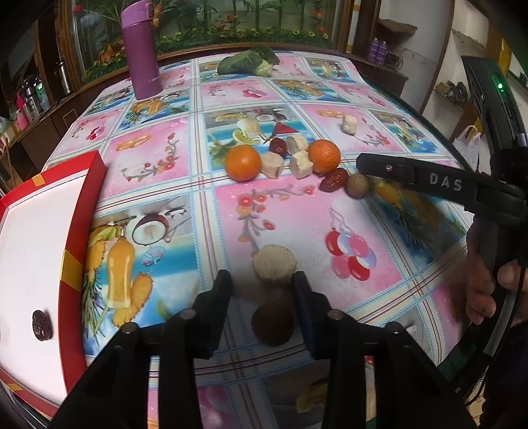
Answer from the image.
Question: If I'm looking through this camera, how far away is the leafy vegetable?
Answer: approx. 32.6 centimetres

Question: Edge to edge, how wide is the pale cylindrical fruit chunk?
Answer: approx. 2.7 centimetres

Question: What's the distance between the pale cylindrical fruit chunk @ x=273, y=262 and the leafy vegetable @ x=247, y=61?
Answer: approx. 41.7 centimetres

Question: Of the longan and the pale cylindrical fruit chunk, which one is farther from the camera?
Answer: the longan

